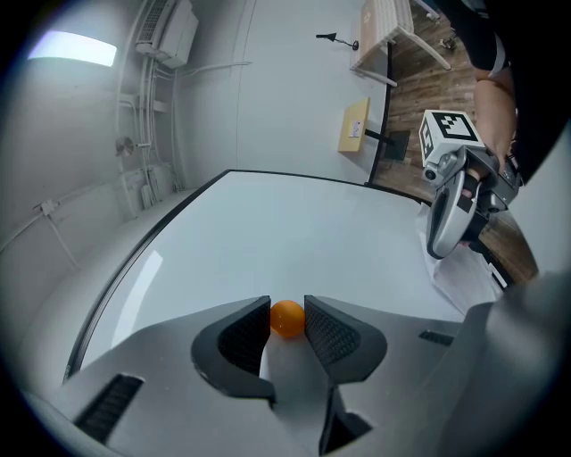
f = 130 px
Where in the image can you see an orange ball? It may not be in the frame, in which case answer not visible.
<285, 319>
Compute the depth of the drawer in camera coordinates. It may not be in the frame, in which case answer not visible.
not visible
